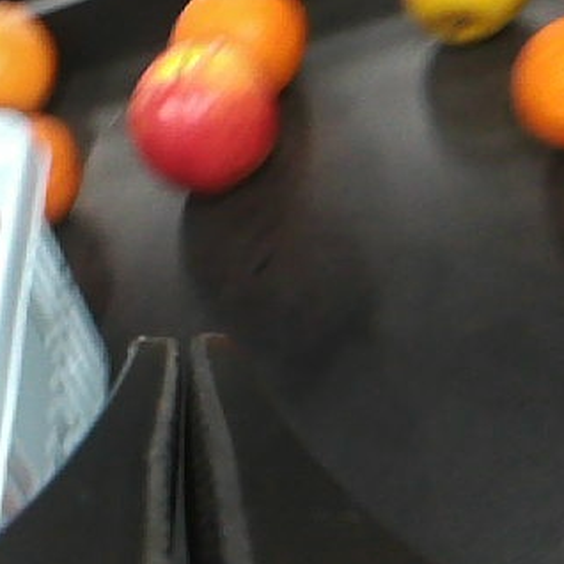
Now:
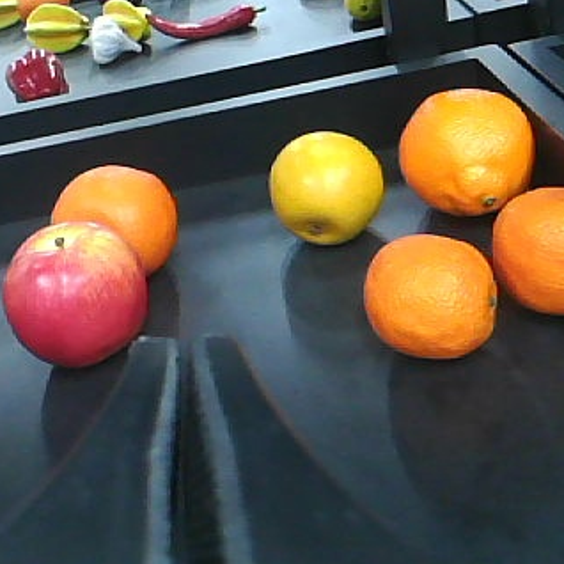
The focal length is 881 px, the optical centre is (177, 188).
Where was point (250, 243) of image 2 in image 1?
[385, 48]
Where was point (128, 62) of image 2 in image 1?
out of view
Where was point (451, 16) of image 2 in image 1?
out of view
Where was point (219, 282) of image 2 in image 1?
[352, 93]
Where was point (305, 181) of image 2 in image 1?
out of view
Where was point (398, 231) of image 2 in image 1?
[552, 16]
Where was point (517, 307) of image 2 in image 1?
out of view
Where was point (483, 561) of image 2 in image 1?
out of view
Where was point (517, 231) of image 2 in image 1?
out of view
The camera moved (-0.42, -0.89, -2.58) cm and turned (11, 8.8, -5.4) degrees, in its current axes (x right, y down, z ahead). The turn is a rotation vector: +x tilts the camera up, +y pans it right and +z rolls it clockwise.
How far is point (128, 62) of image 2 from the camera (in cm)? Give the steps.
Same point in image 1: out of view, so can't triangulate
Depth by eye ≈ 120.2 cm
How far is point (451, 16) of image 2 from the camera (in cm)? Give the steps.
Same point in image 1: out of view, so can't triangulate
Depth by eye ≈ 86.8 cm
